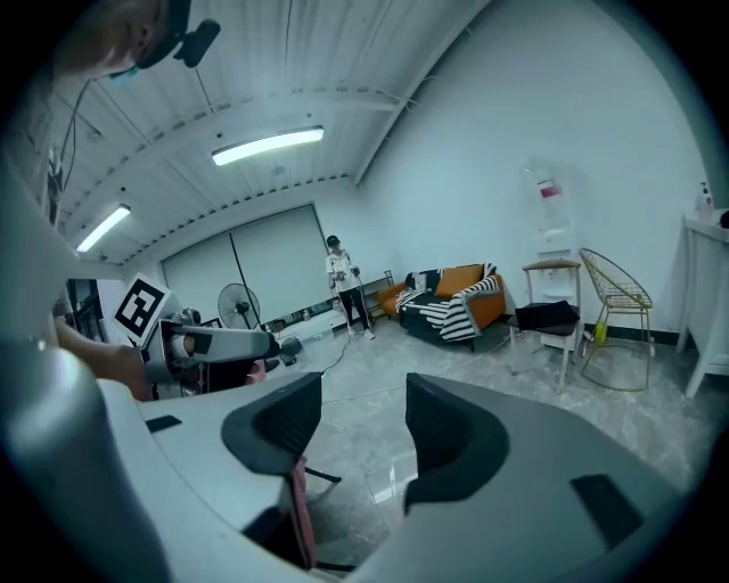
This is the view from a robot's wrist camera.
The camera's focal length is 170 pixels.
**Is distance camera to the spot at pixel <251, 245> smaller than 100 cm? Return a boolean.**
False

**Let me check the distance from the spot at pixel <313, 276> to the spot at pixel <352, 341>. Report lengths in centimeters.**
That's roughly 150.7 cm.

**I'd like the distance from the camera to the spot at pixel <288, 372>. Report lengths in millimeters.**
2118 mm.

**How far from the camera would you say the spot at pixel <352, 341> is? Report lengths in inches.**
I'd estimate 101.1 in.

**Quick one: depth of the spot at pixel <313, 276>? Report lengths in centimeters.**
I'd say 331.2 cm.

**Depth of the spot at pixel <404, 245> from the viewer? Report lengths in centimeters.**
Roughly 275.0 cm from the viewpoint.

